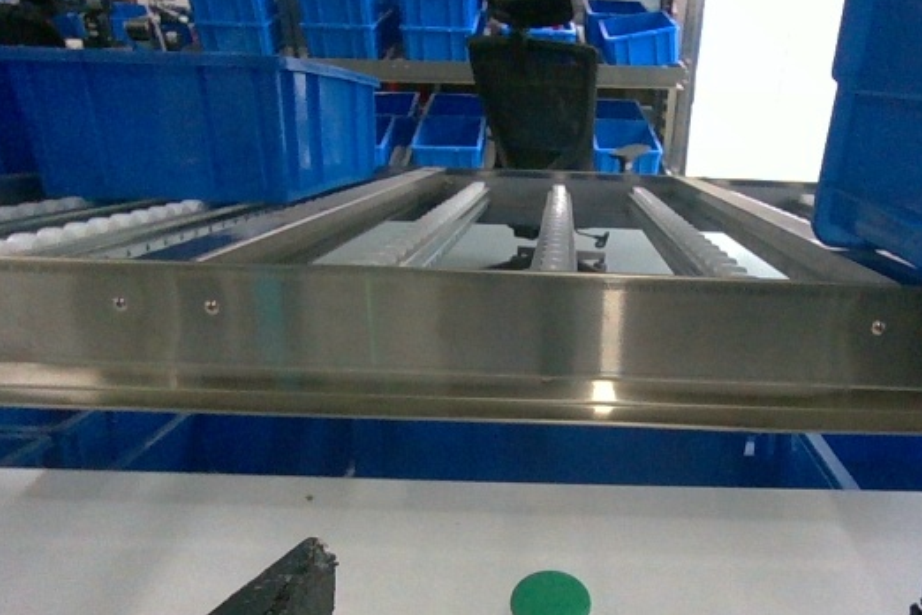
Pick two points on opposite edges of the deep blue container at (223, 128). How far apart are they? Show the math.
Actual size ≈ 46.9 cm
Endpoints: (27, 123), (373, 132)
Size in pixels = sqrt((373 - 27)^2 + (132 - 123)^2) = 346 px
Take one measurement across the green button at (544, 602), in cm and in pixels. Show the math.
Actual size ≈ 3.8 cm
Endpoints: (511, 602), (590, 602)
Size in pixels = 590 - 511 = 79 px
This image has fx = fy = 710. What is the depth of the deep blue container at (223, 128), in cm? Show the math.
Distance from the camera = focal length * actual size / size in pixels = 710 * 46.9 / 346 = 96.2 cm
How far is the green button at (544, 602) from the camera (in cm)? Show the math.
Distance from the camera = focal length * actual size / size in pixels = 710 * 3.8 / 79 = 34.2 cm
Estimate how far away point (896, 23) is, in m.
0.437
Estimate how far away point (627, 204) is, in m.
1.301
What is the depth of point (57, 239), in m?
0.658
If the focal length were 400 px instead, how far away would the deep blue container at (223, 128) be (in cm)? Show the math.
Distance from the camera = focal length * actual size / size in pixels = 400 * 46.9 / 346 = 54.2 cm
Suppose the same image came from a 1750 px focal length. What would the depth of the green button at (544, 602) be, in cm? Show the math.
Distance from the camera = focal length * actual size / size in pixels = 1750 * 3.8 / 79 = 84.2 cm
